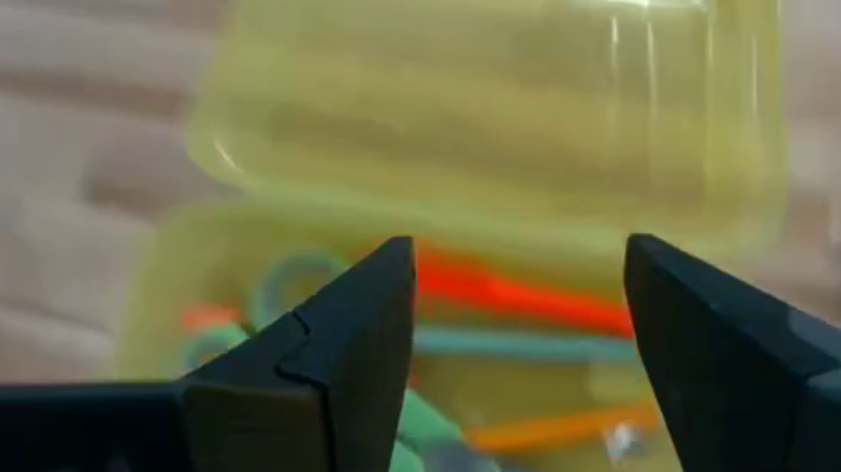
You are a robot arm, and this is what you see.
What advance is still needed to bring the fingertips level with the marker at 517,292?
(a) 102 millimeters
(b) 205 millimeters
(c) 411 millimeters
(a)
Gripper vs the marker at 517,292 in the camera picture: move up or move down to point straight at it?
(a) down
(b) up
(a)
